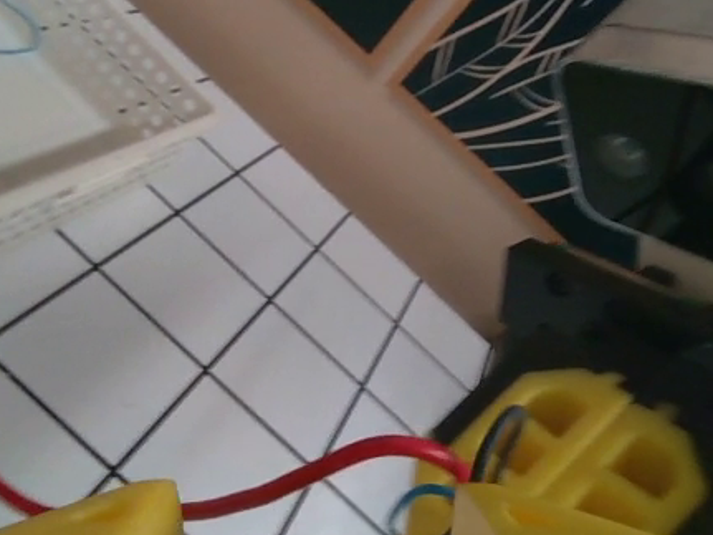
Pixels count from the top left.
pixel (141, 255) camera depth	0.454m
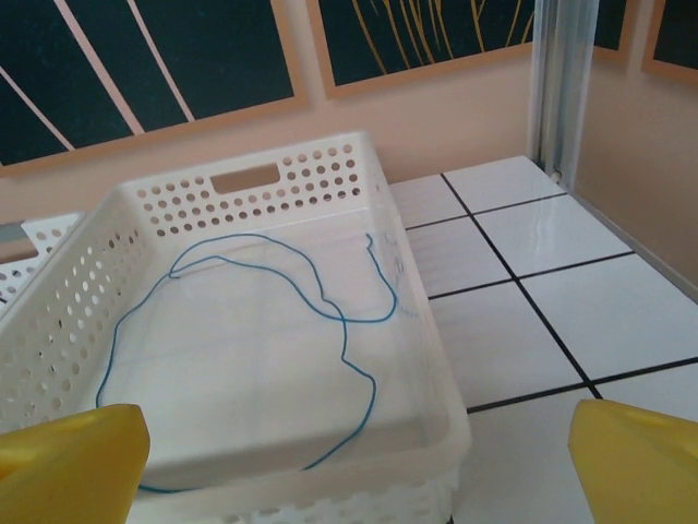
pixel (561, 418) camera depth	0.233m
